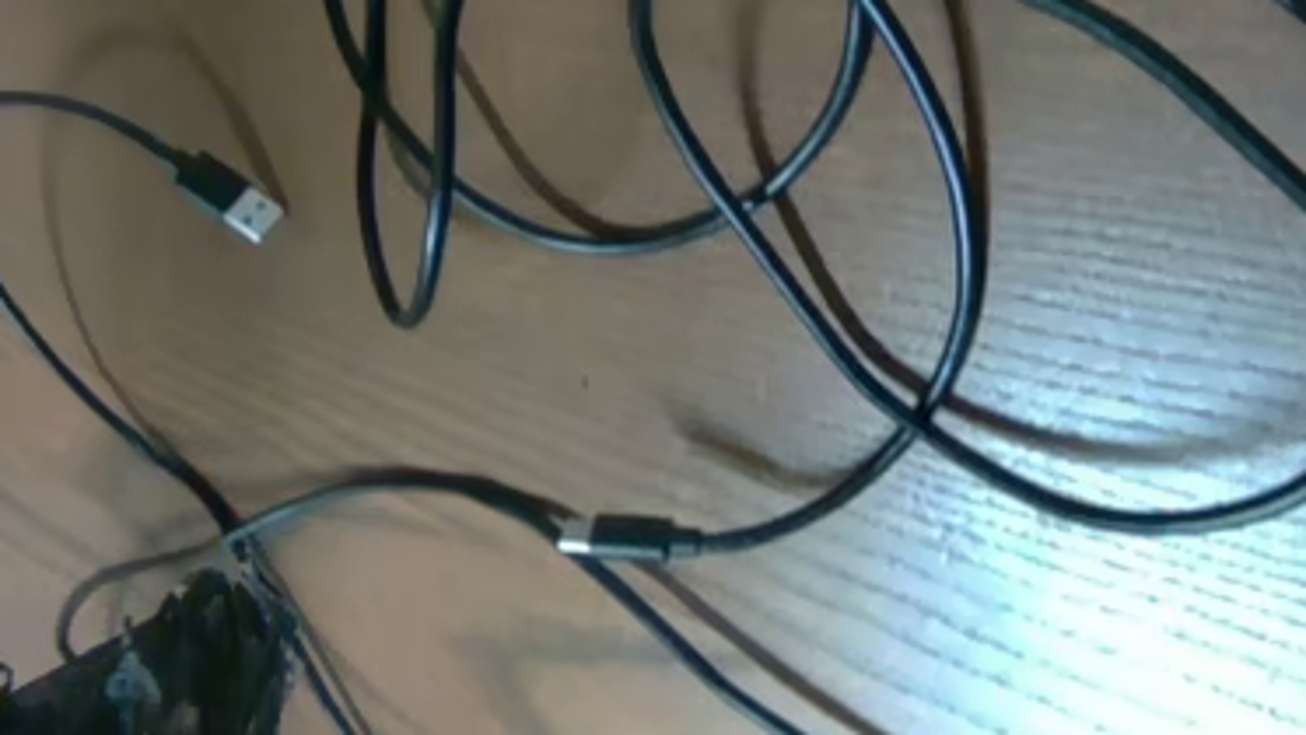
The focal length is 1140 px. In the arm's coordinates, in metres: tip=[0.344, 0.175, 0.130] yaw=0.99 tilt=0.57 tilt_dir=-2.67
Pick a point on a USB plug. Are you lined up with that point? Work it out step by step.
USB plug: pixel (239, 201)
Where the gripper would land: (1186, 352)
Error right in the picture ≈ -0.271 m
Error up in the picture ≈ 0.014 m
Picture right, in the arm's axes = (cos(yaw), sin(yaw)) = (cos(0.99), sin(0.99)) = (0.549, 0.836)
Picture up, in the arm's axes = (-sin(yaw), cos(yaw)) = (-0.836, 0.549)
Move = error right * picture right + error up * picture up = -0.271 * (0.549, 0.836) + 0.014 * (-0.836, 0.549) = (-0.160, -0.219) m
Goal = tip + move = (0.344, 0.175) + (-0.160, -0.219) = (0.184, -0.044) m
Length of the move = sqrt((-0.160)^2 + (-0.219)^2) = 0.271 m
Lined up (within 0.02 m)? 0.271 >= 0.02, so no
